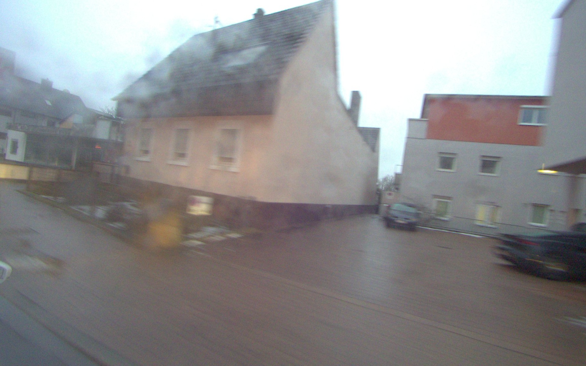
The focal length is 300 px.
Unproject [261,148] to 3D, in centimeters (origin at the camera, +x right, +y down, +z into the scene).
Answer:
(-101, -126, 911)

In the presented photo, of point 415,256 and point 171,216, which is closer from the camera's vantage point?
point 171,216

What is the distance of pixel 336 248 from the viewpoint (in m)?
7.84

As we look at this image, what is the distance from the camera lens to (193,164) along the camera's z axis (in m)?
10.8

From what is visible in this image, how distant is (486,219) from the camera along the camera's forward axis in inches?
883

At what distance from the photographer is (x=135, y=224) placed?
6.15m

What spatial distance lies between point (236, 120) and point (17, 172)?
10491mm

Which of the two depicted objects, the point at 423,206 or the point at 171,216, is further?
the point at 423,206

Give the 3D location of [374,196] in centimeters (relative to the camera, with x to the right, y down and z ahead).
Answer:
(944, 57, 3529)

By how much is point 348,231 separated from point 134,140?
32.8ft

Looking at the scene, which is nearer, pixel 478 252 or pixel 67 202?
pixel 67 202

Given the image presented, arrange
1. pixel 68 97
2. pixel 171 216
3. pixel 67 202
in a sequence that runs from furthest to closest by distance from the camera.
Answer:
pixel 68 97, pixel 67 202, pixel 171 216

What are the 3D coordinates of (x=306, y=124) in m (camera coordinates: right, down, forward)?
(0.45, -2.43, 11.33)

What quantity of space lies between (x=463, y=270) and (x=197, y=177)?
28.0 ft

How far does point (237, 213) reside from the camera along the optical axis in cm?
933

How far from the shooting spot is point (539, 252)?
7.55m

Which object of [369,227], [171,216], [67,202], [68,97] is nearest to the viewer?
[171,216]

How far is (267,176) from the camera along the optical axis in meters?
8.96

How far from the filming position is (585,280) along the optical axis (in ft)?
26.4

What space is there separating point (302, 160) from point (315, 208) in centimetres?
310

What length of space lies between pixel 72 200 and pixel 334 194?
11947mm

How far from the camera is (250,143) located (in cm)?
933

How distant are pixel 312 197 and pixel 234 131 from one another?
4921 mm
